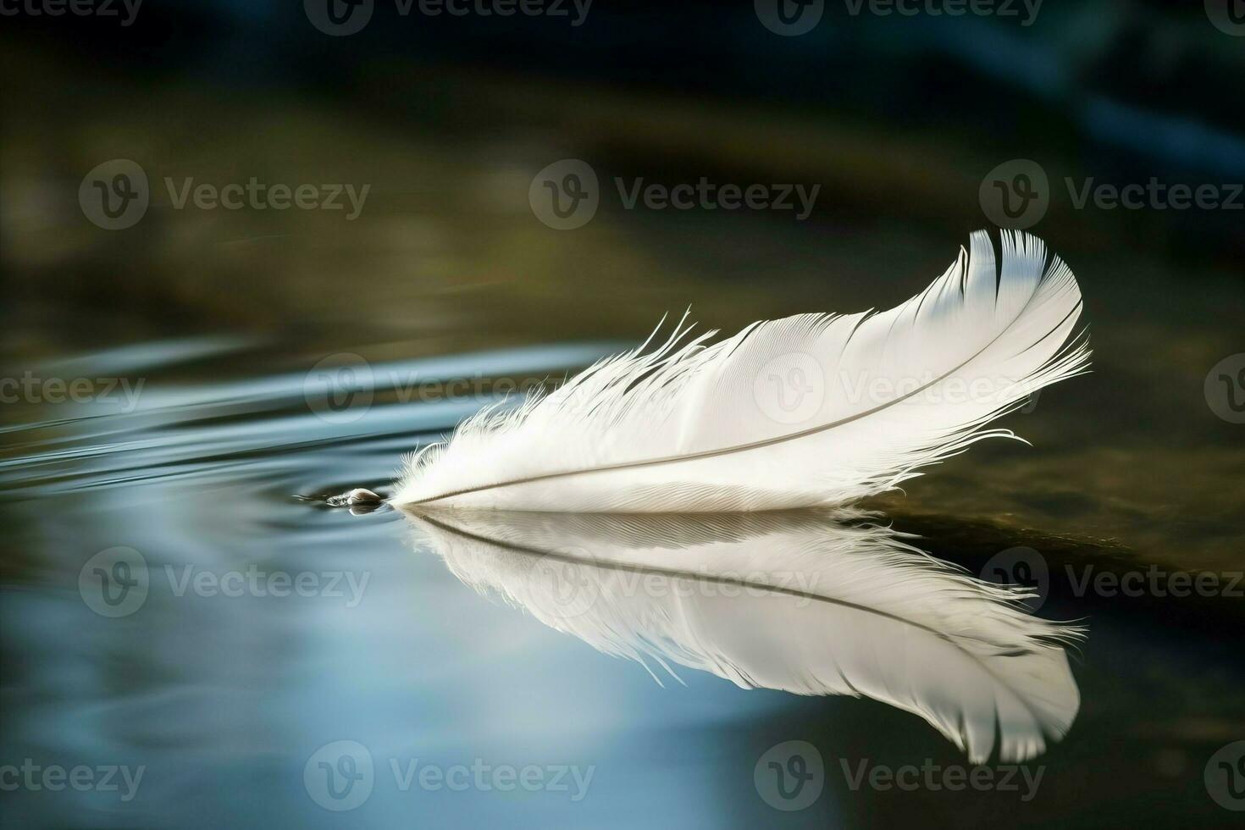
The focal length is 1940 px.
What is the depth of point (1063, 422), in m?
0.29
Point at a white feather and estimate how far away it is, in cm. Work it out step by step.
Position in the image: (777, 401)
Opposite edges: (394, 500), (1076, 321)
Apparent span = √((1076 − 394)² + (500 − 321)²) = 705 px
Actual span ≈ 9.3 cm
Depth = focal length × actual span ÷ apparent span = 1940 × 9.3 ÷ 705 = 25.6 cm
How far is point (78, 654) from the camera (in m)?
0.23
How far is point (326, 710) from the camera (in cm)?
21.4
